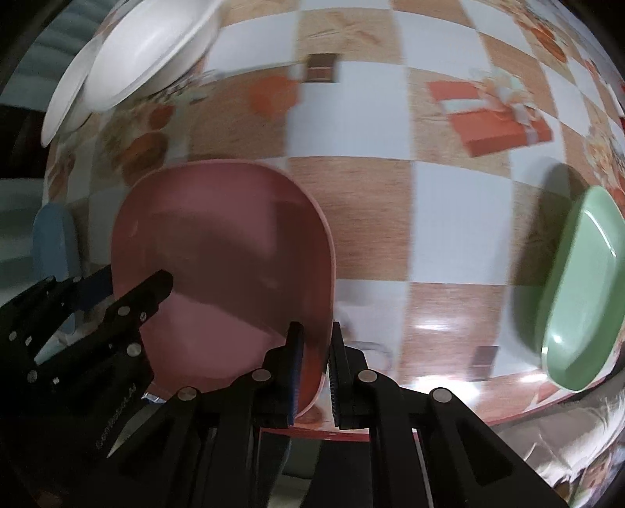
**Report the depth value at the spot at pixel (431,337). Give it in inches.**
5.9

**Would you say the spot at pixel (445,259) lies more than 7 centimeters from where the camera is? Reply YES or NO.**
YES.

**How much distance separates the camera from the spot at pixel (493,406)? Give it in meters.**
0.153

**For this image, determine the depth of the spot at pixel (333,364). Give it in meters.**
0.091

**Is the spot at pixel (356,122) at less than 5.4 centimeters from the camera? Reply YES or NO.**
NO.

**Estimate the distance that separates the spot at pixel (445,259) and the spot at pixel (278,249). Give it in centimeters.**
10.5

